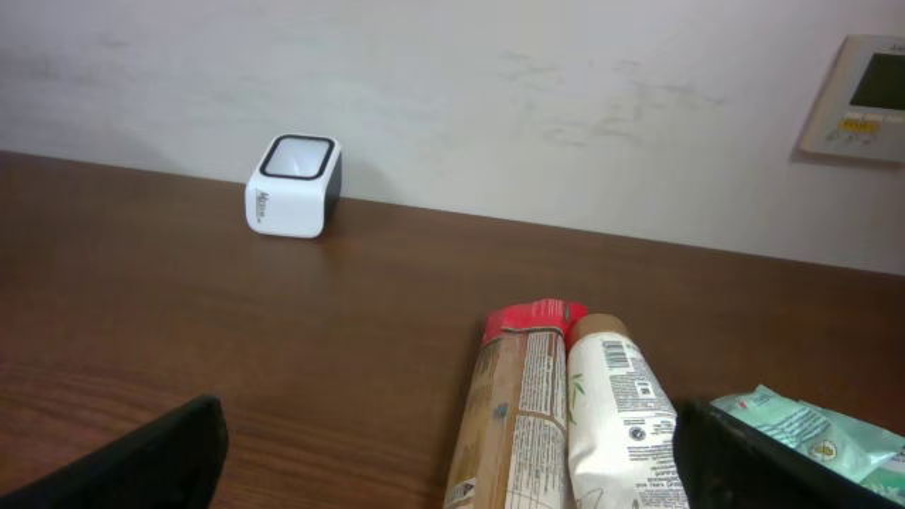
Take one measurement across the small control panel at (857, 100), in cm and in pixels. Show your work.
Actual span ≈ 12.7 cm
Edge pixels: (852, 156), (863, 36)
Span in the image = √((863 - 852)² + (156 - 36)²) = 121 px
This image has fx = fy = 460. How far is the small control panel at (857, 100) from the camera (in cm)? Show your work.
Depth = focal length · actual span / span in the image = 460 · 12.7 / 121 = 48.3 cm
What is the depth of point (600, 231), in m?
0.622
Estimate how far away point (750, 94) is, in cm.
51.3
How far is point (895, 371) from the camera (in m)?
0.413
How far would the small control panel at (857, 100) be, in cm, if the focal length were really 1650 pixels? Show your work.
Depth = focal length · actual span / span in the image = 1650 · 12.7 / 121 = 173.2 cm
